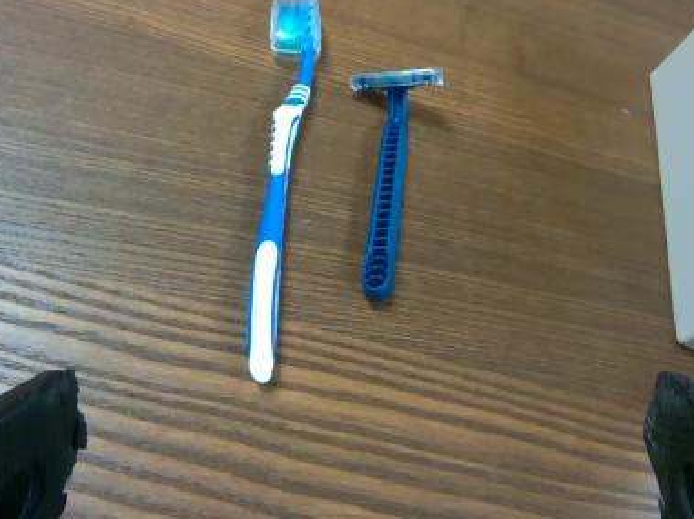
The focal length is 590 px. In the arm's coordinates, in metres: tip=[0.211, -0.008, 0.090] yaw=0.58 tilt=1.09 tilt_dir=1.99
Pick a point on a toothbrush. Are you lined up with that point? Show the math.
Toothbrush: pixel (295, 24)
Where the gripper would land if lowered vertically: (261, 494)
Gap right in the image ~ -0.007 m, after correcting for the viewing angle (in raw pixels, the point is right of the landing spot)
Gap up in the image ~ 0.199 m
Image right, in the arm's axes = (cos(yaw), sin(yaw)) = (cos(0.58), sin(0.58)) = (0.836, 0.548)
Image up, in the arm's axes = (-sin(yaw), cos(yaw)) = (-0.548, 0.836)
Move = gap right * image right + gap up * image up = -0.007 * (0.836, 0.548) + 0.199 * (-0.548, 0.836) = (-0.115, 0.163) m
New position = tip + move = (0.211, -0.008) + (-0.115, 0.163) = (0.096, 0.155) m
Distance to move = sqrt((-0.115)**2 + 0.163**2) = 0.199 m
Lined up (within 0.02 m)? 0.199 >= 0.02, so no
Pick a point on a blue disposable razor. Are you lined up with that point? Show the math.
Blue disposable razor: pixel (396, 82)
Where the gripper would land if lowered vertically: (261, 494)
Gap right in the image ~ 0.042 m
Gap up in the image ~ 0.173 m
Image right, in the arm's axes = (cos(yaw), sin(yaw)) = (cos(0.58), sin(0.58)) = (0.836, 0.548)
Image up, in the arm's axes = (-sin(yaw), cos(yaw)) = (-0.548, 0.836)
Move = gap right * image right + gap up * image up = 0.042 * (0.836, 0.548) + 0.173 * (-0.548, 0.836) = (-0.060, 0.168) m
New position = tip + move = (0.211, -0.008) + (-0.060, 0.168) = (0.151, 0.160) m
Distance to move = sqrt((-0.060)**2 + 0.168**2) = 0.178 m
Lined up (within 0.02 m)? 0.178 >= 0.02, so no
